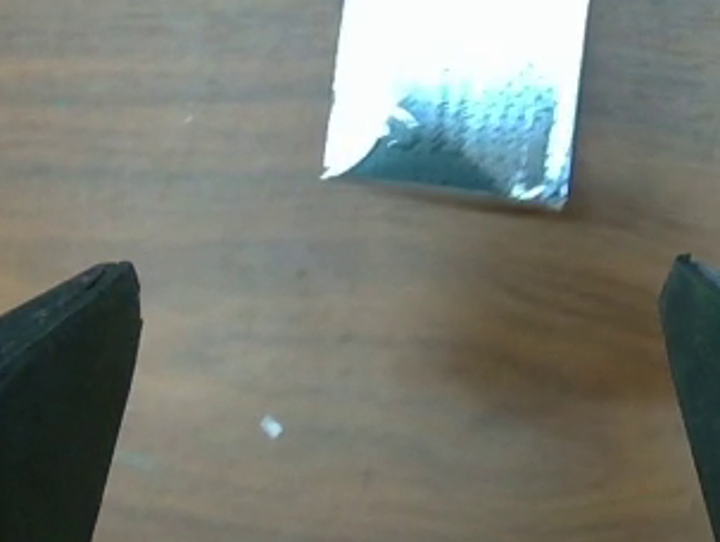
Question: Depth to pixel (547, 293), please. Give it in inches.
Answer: roughly 8.3 inches

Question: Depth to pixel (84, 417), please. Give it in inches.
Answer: roughly 5.2 inches

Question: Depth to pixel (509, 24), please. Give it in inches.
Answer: roughly 6.5 inches

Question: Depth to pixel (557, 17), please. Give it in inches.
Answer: roughly 6.5 inches

